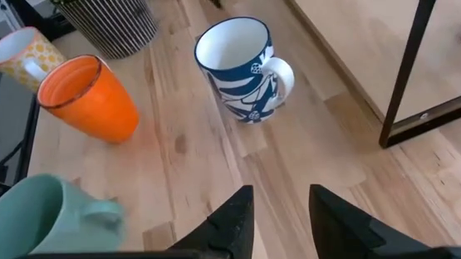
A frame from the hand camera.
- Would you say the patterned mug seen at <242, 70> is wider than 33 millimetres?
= yep
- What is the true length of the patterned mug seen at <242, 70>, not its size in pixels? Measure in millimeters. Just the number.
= 123
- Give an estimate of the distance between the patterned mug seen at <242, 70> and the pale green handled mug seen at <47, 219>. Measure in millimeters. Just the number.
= 271
